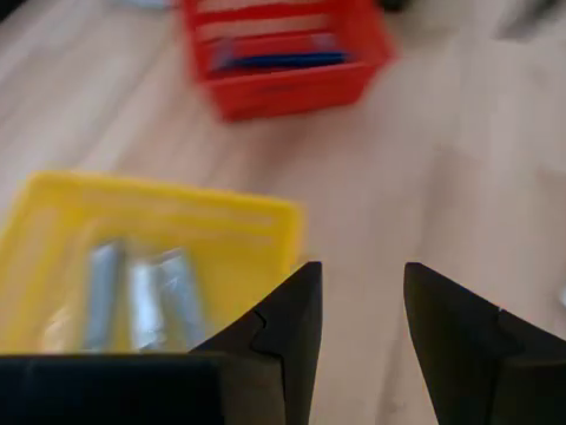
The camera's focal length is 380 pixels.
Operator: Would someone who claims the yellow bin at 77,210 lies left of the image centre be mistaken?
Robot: no
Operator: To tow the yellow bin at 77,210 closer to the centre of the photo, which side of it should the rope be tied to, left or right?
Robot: right
